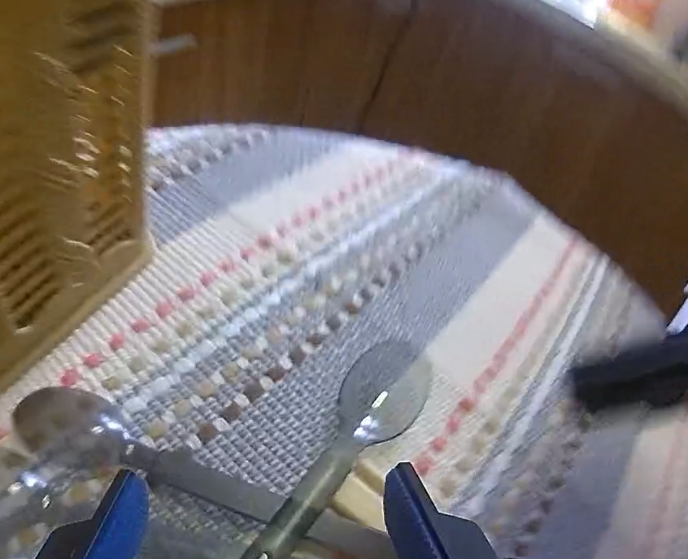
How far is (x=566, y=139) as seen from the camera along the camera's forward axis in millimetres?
917

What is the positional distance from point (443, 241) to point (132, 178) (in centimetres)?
17.6

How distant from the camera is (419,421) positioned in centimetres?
20.4

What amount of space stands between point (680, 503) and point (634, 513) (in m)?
0.043

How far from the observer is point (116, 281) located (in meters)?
0.206

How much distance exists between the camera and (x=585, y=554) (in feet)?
0.588

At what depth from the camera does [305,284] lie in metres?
0.237

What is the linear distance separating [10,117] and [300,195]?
7.15 inches

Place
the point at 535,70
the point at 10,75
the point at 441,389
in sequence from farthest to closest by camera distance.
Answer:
the point at 535,70
the point at 441,389
the point at 10,75

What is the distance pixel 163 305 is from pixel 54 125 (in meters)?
0.100

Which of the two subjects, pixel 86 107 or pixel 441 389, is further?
pixel 441 389

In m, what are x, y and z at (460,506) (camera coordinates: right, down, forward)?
(0.049, 0.088, 0.181)

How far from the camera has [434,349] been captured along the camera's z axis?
0.232m

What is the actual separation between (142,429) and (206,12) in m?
0.385

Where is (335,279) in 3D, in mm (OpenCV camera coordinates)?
(-4, 0, 245)

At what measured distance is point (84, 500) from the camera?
0.473 feet

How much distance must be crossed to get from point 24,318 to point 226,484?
0.099 metres

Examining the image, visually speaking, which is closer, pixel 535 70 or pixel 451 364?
pixel 451 364

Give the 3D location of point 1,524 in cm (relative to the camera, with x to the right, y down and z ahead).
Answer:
(-11.7, 8.2, 12.7)

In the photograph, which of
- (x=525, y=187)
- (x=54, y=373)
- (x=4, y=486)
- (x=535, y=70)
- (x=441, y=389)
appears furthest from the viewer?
(x=525, y=187)

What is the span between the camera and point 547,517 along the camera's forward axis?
0.187 metres

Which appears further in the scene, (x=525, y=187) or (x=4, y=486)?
(x=525, y=187)

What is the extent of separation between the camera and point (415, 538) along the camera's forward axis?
0.093 m
